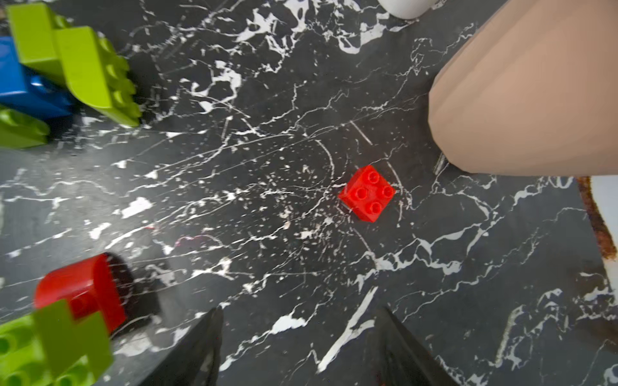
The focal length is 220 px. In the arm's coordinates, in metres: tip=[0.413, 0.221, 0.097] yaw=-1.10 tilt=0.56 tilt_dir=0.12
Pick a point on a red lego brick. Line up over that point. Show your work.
Red lego brick: pixel (368, 193)
Going straight down, the gripper lands at: (279, 268)
Offset right in the image ≈ 0.065 m
Offset up in the image ≈ 0.058 m
Image right, in the arm's axes = (cos(yaw), sin(yaw)) = (cos(-1.10), sin(-1.10)) = (0.454, -0.891)
Image up, in the arm's axes = (-sin(yaw), cos(yaw)) = (0.891, 0.454)
Move = offset right × image right + offset up × image up = 0.065 × (0.454, -0.891) + 0.058 × (0.891, 0.454) = (0.081, -0.032) m
Goal = tip + move = (0.413, 0.221) + (0.081, -0.032) = (0.494, 0.189) m
Distance to move = √(0.081² + (-0.032)²) = 0.087 m
Lined up already (within 0.02 m)? 0.087 ≥ 0.02, so no
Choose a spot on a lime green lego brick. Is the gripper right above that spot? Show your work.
Lime green lego brick: pixel (99, 85)
Going straight down, the gripper lands at: (279, 268)
Offset right in the image ≈ -0.114 m
Offset up in the image ≈ 0.114 m
Image right, in the arm's axes = (cos(yaw), sin(yaw)) = (cos(-1.10), sin(-1.10)) = (0.454, -0.891)
Image up, in the arm's axes = (-sin(yaw), cos(yaw)) = (0.891, 0.454)
Move = offset right × image right + offset up × image up = -0.114 × (0.454, -0.891) + 0.114 × (0.891, 0.454) = (0.050, 0.153) m
Goal = tip + move = (0.413, 0.221) + (0.050, 0.153) = (0.463, 0.374) m
Distance to move = √(0.050² + 0.153²) = 0.161 m
Lined up (within 0.02 m)? 0.161 ≥ 0.02, so no
